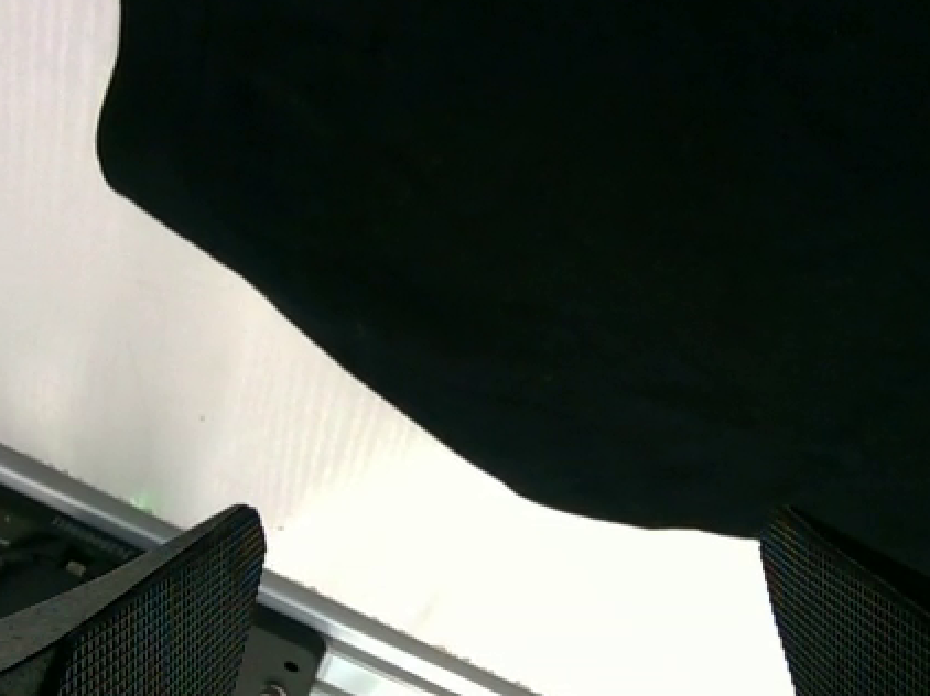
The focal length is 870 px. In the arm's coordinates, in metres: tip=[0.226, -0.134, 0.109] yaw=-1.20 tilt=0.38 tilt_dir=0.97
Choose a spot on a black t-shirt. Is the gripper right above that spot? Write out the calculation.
Black t-shirt: pixel (719, 214)
Going straight down, the gripper lands at: (593, 305)
Gap right in the image ≈ 0.030 m
Gap up in the image ≈ 0.027 m
Image right, in the arm's axes = (cos(yaw), sin(yaw)) = (cos(-1.20), sin(-1.20)) = (0.362, -0.932)
Image up, in the arm's axes = (-sin(yaw), cos(yaw)) = (0.932, 0.362)
Move = gap right * image right + gap up * image up = 0.030 * (0.362, -0.932) + 0.027 * (0.932, 0.362) = (0.036, -0.018) m
Goal = tip + move = (0.226, -0.134) + (0.036, -0.018) = (0.262, -0.152) m
Length of the move = sqrt(0.036^2 + (-0.018)^2) = 0.040 m
Lined up (within 0.02 m)? 0.040 >= 0.02, so no
